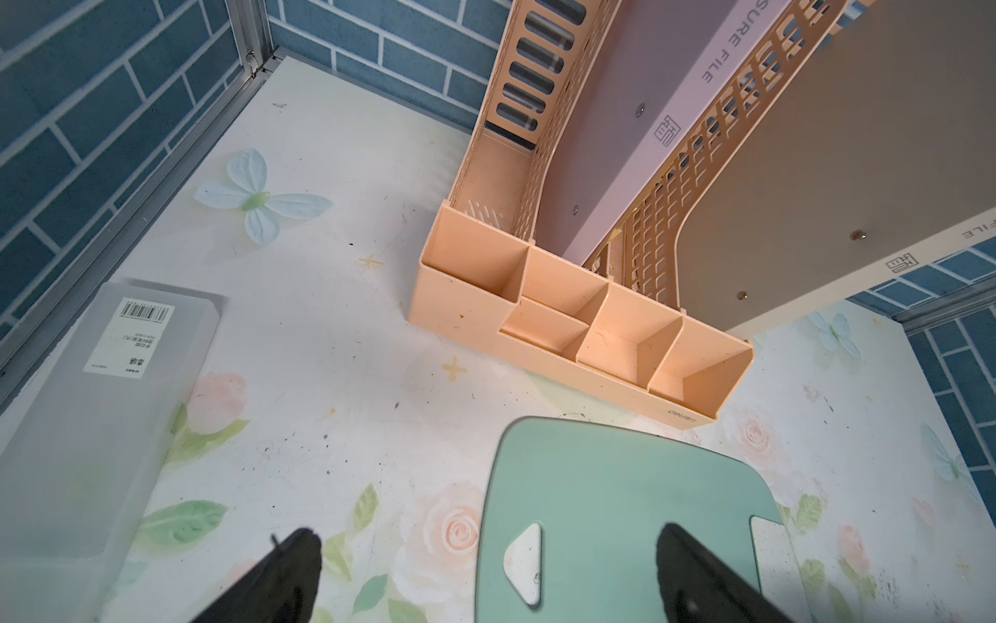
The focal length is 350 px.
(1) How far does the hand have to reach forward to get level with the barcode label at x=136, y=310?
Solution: Approximately 177mm.
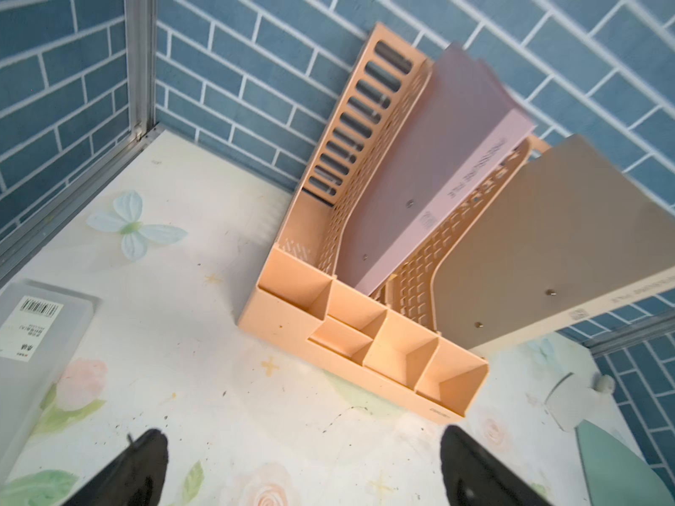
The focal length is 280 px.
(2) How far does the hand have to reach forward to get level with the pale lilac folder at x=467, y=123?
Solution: Approximately 219mm.
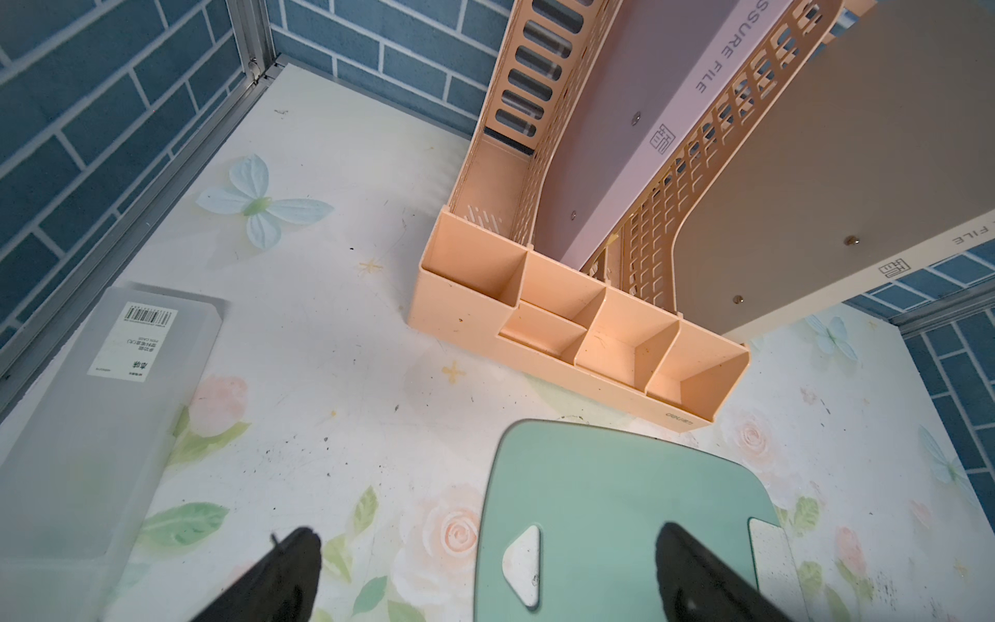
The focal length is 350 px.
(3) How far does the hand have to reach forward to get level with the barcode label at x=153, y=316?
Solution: Approximately 179mm.
